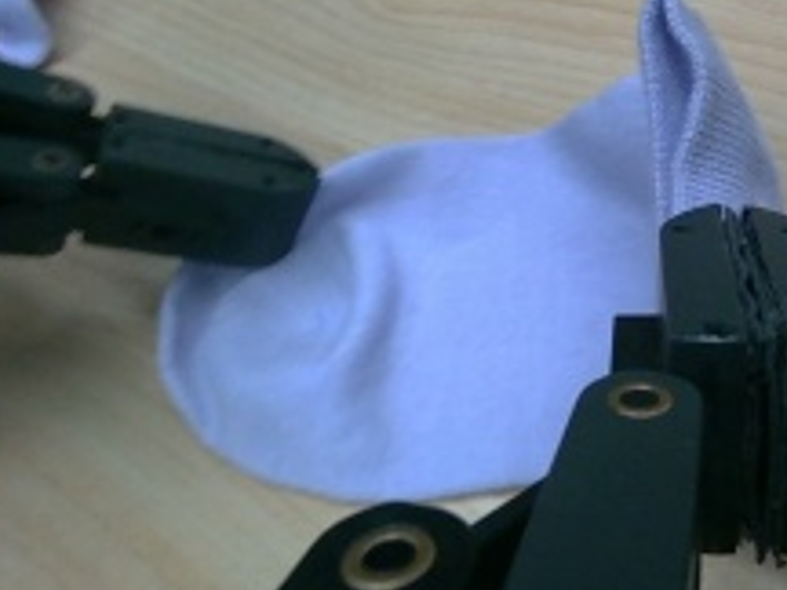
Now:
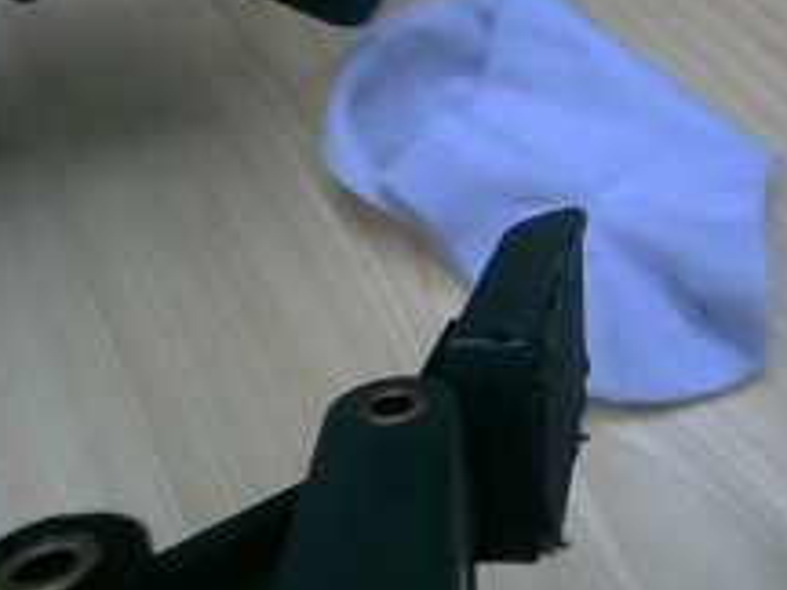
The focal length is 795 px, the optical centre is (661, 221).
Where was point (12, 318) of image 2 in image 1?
out of view
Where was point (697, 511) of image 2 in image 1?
hidden
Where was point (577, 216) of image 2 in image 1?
moved
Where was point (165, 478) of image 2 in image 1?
out of view
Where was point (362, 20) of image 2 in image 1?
moved
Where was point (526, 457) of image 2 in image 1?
on the gripper
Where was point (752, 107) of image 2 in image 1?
out of view
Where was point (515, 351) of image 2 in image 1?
on the gripper
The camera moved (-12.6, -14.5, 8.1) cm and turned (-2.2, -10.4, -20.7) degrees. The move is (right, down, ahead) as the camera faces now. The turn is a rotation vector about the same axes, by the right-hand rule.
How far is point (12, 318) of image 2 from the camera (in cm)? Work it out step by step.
In image 1: out of view, so can't triangulate
Estimated depth ≈ 18.9 cm
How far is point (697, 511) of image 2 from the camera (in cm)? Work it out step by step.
In image 1: hidden, so can't triangulate
Estimated depth ≈ 16.0 cm
